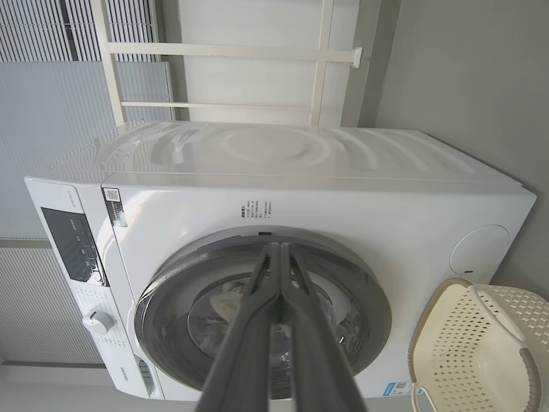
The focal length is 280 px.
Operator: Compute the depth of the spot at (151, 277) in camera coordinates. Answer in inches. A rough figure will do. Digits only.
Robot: 19
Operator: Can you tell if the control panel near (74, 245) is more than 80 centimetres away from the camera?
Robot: No.
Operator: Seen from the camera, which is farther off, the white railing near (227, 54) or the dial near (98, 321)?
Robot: white railing
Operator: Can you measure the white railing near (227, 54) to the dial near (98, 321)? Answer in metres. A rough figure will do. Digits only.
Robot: 0.87
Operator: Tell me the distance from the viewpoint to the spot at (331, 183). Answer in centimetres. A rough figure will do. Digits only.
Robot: 42
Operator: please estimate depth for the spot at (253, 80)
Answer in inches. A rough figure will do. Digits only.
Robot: 42
